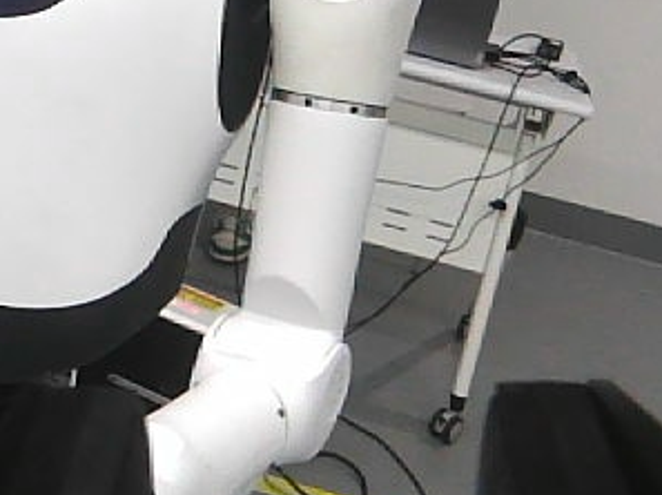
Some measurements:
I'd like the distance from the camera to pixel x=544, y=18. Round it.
339 cm.

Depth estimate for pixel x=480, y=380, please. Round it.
267 cm.

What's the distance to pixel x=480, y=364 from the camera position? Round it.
273 cm.

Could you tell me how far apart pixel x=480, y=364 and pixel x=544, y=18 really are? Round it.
123 cm.

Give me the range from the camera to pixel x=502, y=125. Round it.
223 cm.

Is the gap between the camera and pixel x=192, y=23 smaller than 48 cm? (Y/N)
N.

